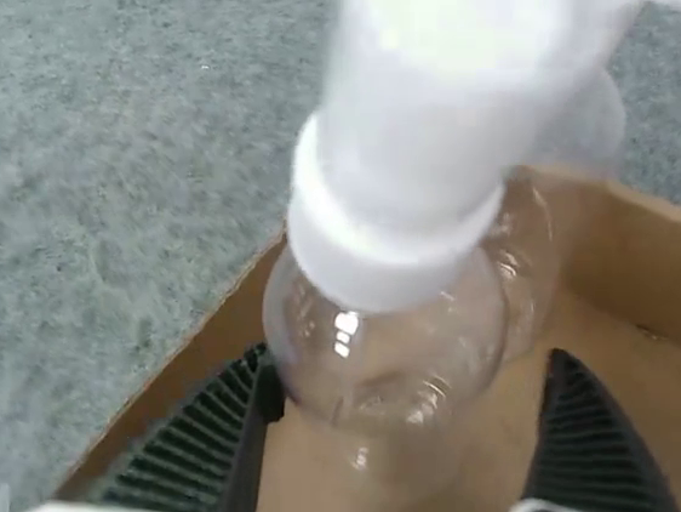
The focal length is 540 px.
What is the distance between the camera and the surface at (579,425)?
9.5 cm from the camera.

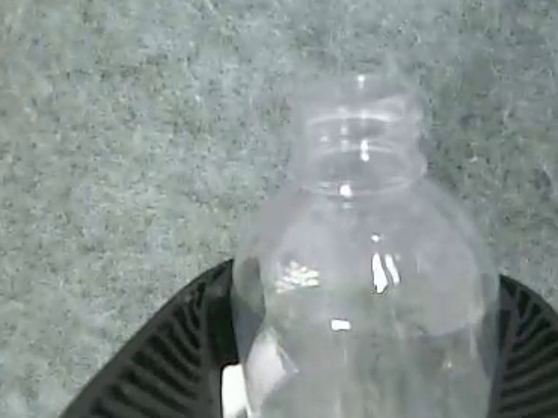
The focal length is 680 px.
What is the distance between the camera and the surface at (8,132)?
23.5 cm from the camera.

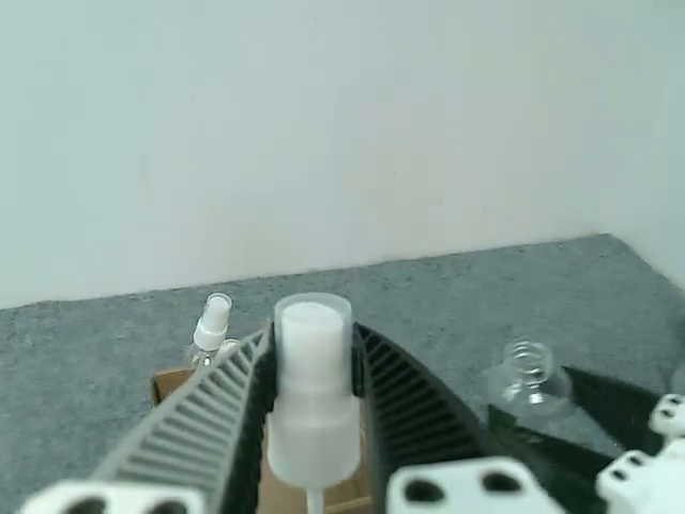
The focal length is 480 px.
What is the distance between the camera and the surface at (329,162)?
55.6 cm from the camera.

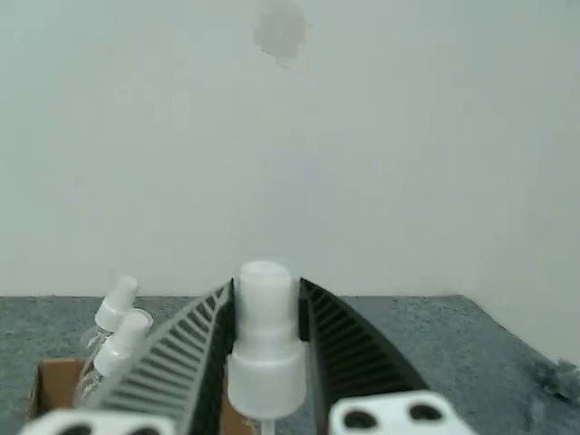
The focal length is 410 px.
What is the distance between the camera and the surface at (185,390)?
8.2 cm from the camera.

